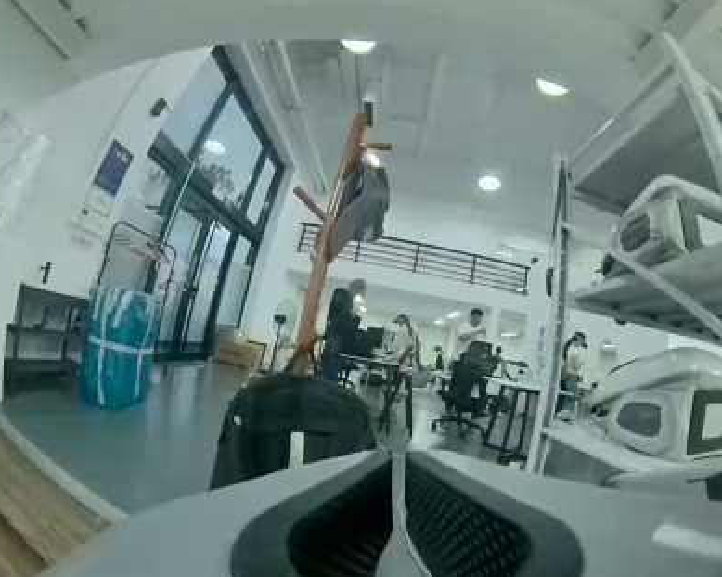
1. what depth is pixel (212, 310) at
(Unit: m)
The distance from the camera to pixel (212, 310) is 4.625 m.
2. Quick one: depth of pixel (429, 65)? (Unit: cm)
Looking through the camera, pixel (429, 65) is about 378.7 cm away.
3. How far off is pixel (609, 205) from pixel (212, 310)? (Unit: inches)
In the real scene, pixel (212, 310) and pixel (609, 205) are separated by 205.0 in, point to point.
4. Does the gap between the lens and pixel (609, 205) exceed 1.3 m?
no
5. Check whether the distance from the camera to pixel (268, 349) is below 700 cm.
yes
